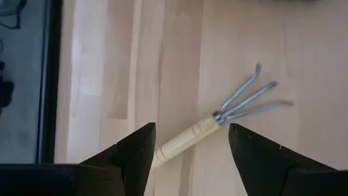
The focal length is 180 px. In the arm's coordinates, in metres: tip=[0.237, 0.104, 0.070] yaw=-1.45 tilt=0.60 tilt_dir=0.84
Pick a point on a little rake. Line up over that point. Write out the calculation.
Little rake: at (203, 128)
Where the gripper would land: (215, 124)
Error right in the picture ≈ -0.013 m
Error up in the picture ≈ -0.005 m
Picture right, in the arm's axes = (cos(yaw), sin(yaw)) = (cos(-1.45), sin(-1.45)) = (0.121, -0.993)
Picture up, in the arm's axes = (-sin(yaw), cos(yaw)) = (0.993, 0.121)
Move = error right × picture right + error up × picture up = -0.013 × (0.121, -0.993) + (-0.005) × (0.993, 0.121) = (-0.007, 0.012) m
Goal = tip + move = (0.237, 0.104) + (-0.007, 0.012) = (0.230, 0.116) m
Distance to move = √((-0.007)² + 0.012²) = 0.014 m
Lined up before the move (within 0.02 m)? 0.014 < 0.02, so yes
